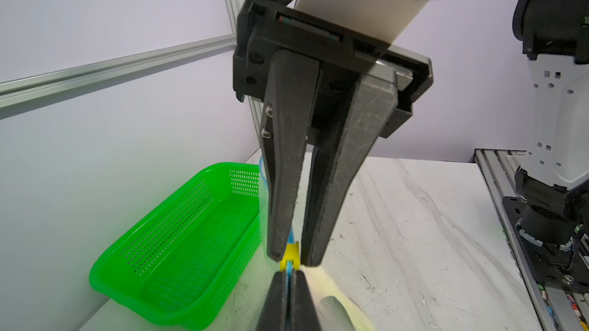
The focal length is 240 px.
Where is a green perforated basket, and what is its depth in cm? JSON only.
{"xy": [171, 267], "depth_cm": 51.2}
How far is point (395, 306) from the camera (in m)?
0.379
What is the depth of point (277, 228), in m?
0.094
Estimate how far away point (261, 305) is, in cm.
41.5
